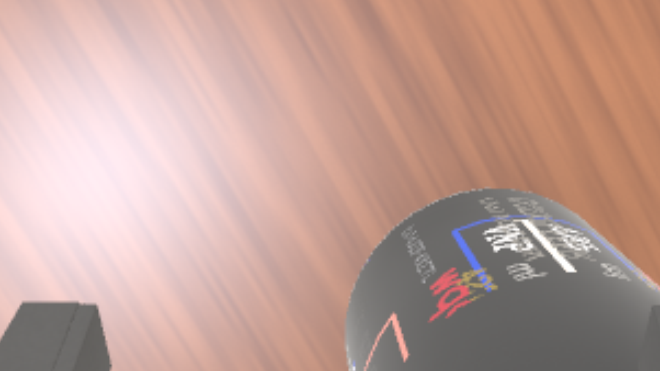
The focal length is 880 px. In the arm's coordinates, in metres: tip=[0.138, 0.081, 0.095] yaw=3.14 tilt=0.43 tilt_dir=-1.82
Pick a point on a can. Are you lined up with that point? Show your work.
Can: at (514, 365)
Going straight down, the gripper lands at: (330, 151)
Offset right in the image ≈ 0.023 m
Offset up in the image ≈ -0.014 m
Image right, in the arm's axes = (cos(yaw), sin(yaw)) = (cos(3.14), sin(3.14)) = (-1.000, 0.002)
Image up, in the arm's axes = (-sin(yaw), cos(yaw)) = (-0.002, -1.000)
Move = offset right × image right + offset up × image up = 0.023 × (-1.000, 0.002) + (-0.014) × (-0.002, -1.000) = (-0.023, 0.014) m
Target = tip + move = (0.138, 0.081) + (-0.023, 0.014) = (0.115, 0.095) m
Distance to move = √((-0.023)² + 0.014²) = 0.027 m
Lined up (within 0.02 m)? 0.027 ≥ 0.02, so no
